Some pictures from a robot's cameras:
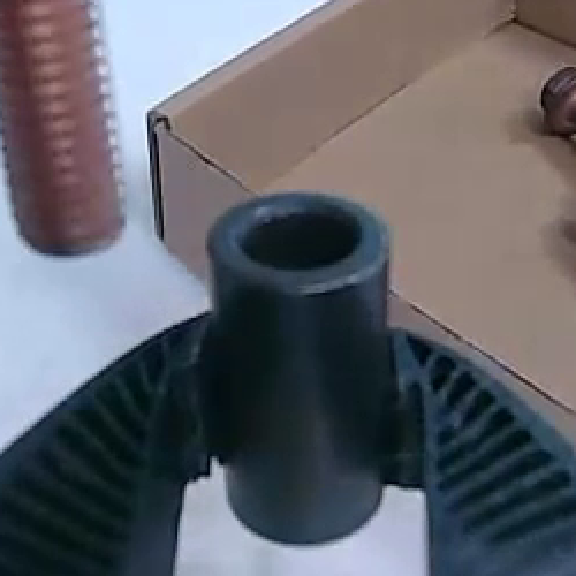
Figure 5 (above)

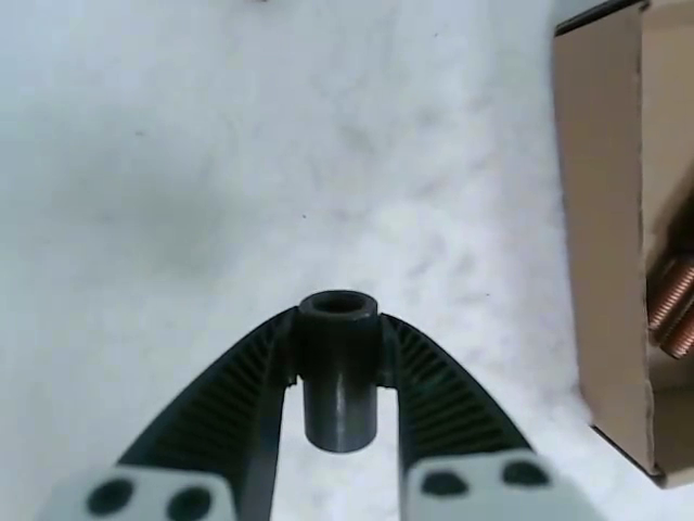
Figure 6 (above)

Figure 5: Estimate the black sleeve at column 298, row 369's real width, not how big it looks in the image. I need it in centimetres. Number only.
2.2
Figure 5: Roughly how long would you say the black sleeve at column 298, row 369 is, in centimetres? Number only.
4.3
